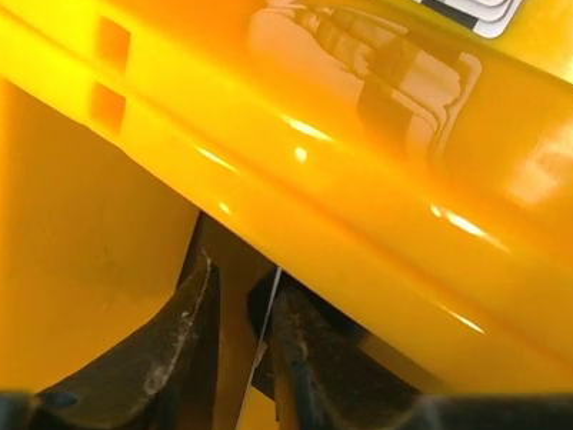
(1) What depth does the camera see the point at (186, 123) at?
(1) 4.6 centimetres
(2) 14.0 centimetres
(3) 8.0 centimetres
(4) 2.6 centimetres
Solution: 3
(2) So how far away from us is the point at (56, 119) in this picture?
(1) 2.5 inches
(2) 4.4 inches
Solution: 2
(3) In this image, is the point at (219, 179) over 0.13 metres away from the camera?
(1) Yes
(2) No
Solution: 2
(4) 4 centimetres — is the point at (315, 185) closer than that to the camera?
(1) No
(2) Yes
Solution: 1
